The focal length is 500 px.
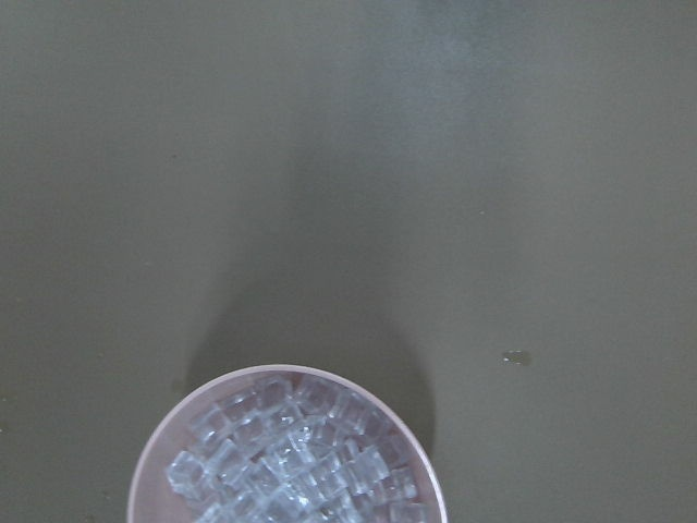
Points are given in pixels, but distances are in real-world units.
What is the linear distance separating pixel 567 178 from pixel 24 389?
487mm

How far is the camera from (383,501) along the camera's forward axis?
0.350 meters

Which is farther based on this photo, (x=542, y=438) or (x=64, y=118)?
(x=64, y=118)

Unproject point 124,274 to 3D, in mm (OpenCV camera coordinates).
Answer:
(-192, 12, 430)

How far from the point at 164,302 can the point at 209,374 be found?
0.235ft

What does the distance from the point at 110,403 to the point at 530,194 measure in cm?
38.7

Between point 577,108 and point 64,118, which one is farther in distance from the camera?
point 64,118

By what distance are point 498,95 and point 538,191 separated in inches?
3.31

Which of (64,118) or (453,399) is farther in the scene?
(64,118)

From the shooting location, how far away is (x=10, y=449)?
1.416ft

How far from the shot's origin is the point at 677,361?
0.381 metres

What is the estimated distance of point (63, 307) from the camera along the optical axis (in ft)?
1.424

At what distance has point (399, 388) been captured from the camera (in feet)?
1.315

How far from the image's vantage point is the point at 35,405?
43.2 centimetres

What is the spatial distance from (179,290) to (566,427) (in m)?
0.329

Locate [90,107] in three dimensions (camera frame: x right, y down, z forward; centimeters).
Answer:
(-22.7, -13.4, 44.1)

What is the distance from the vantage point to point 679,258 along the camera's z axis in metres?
0.384

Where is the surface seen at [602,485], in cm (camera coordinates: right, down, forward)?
(19.2, 17.1, 38.1)

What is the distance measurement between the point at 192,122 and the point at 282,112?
3.11 inches

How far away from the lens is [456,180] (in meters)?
0.405

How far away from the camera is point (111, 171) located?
436mm
